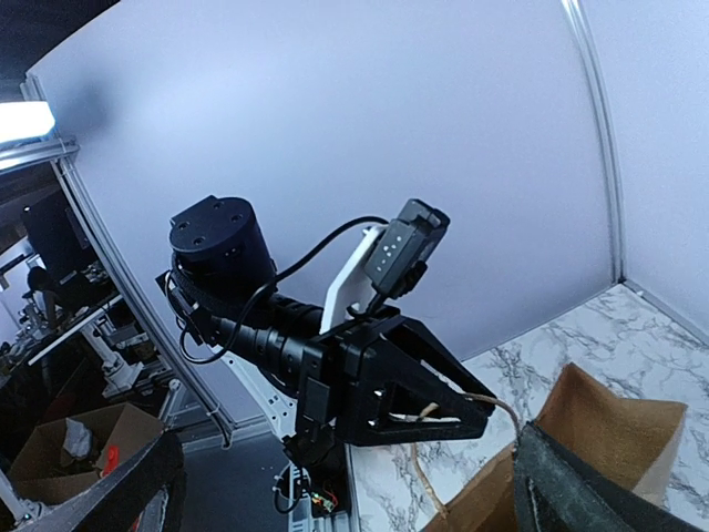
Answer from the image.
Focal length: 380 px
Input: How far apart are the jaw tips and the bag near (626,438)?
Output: About 293 millimeters straight-line.
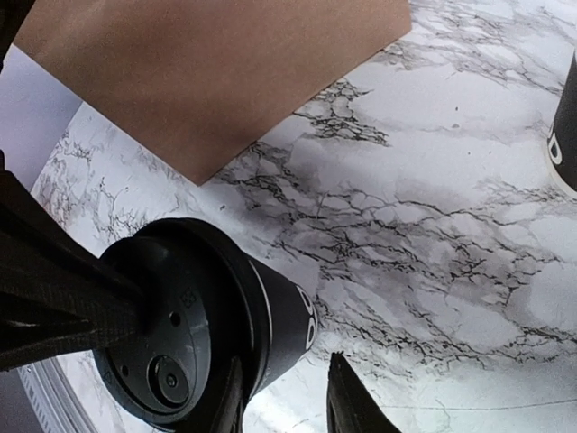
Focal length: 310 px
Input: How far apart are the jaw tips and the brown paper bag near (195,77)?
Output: About 196 millimeters straight-line.
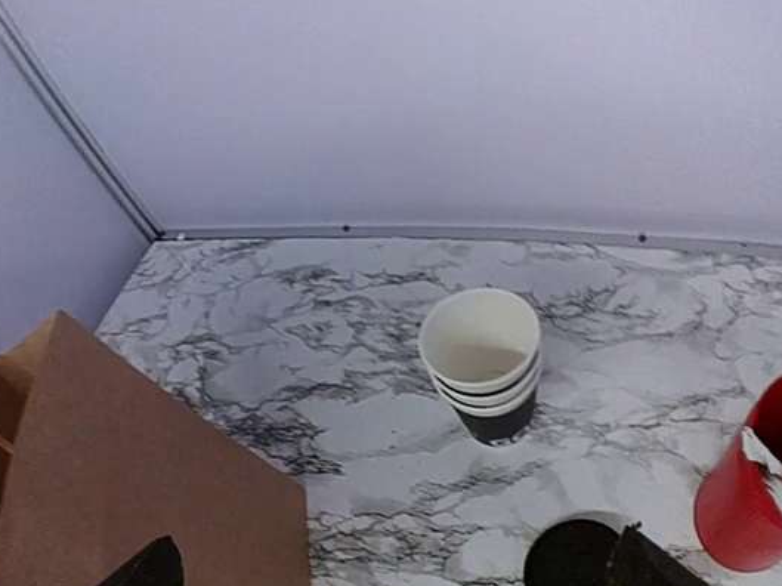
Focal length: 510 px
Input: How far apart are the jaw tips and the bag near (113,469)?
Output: About 233 millimeters straight-line.
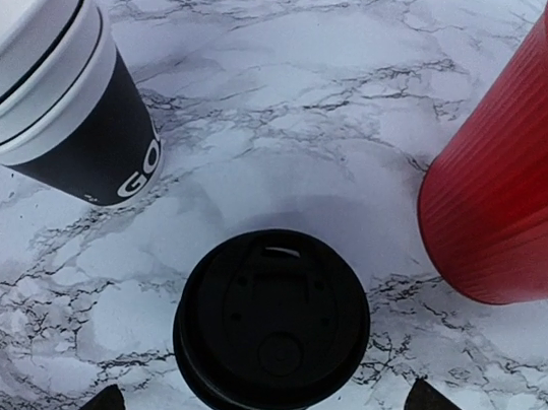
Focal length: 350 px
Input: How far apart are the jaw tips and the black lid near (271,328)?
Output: About 51 millimeters straight-line.
